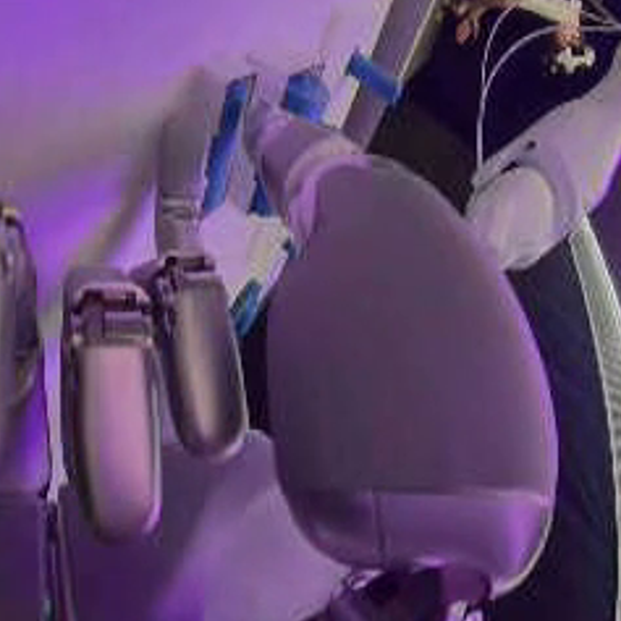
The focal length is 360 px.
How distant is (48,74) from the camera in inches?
2.23

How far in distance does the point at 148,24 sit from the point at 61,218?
0.05m

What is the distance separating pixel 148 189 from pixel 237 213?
0.10 m

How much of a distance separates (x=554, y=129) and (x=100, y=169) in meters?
0.46

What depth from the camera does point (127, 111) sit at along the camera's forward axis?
0.284 feet

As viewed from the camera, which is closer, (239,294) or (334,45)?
(334,45)

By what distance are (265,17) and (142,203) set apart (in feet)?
0.26

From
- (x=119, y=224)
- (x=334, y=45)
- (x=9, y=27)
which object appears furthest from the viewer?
(x=334, y=45)

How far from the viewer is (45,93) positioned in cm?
5.9

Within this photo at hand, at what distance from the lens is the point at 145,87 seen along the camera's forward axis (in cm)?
8.8

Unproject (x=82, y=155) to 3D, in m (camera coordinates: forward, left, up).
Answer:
(0.080, 0.062, 0.033)

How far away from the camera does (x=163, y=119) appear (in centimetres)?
10.4

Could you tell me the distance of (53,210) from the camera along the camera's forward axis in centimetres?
8.0

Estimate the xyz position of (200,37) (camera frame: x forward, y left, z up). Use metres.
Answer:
(0.097, 0.034, 0.071)

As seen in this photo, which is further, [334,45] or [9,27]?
[334,45]

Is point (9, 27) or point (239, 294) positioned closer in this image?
point (9, 27)

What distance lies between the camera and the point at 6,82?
0.05 meters

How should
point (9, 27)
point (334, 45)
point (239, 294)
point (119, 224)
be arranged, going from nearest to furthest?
1. point (9, 27)
2. point (119, 224)
3. point (334, 45)
4. point (239, 294)

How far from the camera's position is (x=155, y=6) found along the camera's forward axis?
0.242ft

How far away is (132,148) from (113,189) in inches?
0.51

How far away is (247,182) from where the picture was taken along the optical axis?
16.5 centimetres

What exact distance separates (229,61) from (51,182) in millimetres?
78

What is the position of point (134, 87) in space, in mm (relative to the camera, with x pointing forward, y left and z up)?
(84, 50, 51)
